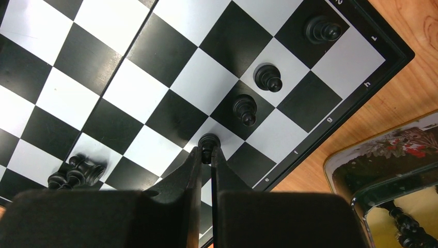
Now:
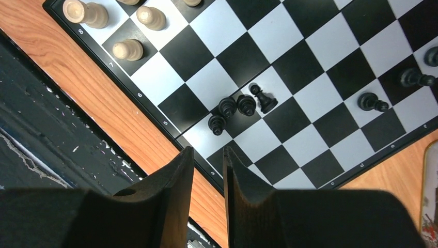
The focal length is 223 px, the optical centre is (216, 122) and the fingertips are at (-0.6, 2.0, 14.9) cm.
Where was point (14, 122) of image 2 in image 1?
out of view
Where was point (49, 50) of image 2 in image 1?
out of view
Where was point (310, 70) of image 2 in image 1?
[127, 127]
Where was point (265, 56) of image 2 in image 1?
[69, 124]
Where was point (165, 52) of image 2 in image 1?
out of view
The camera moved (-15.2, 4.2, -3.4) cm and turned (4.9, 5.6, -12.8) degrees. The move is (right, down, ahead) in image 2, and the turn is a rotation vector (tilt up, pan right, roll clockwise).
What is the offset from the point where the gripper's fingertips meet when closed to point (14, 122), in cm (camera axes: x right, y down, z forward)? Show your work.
Match in image 1: out of view, so can't triangulate
Depth ~ 20.7 cm
Right of the camera ~ -19.1 cm
Down from the camera ~ 0.0 cm
From the fingertips = (right, down, depth) - fingertips = (-19.1, 0.0, 20.7) - (-0.6, 2.0, 14.9) = (-18.5, -2.0, 5.8) cm
Is that point where the fingertips would close? no
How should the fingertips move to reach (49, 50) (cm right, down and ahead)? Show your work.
Match in image 1: out of view, so can't triangulate
Depth ~ 18.7 cm
Right of the camera ~ -14.2 cm
Down from the camera ~ -6.1 cm
From the fingertips = (right, down, depth) - fingertips = (-14.2, -6.1, 18.7) - (-0.6, 2.0, 14.9) = (-13.6, -8.1, 3.8) cm
Is that point where the fingertips would close? no
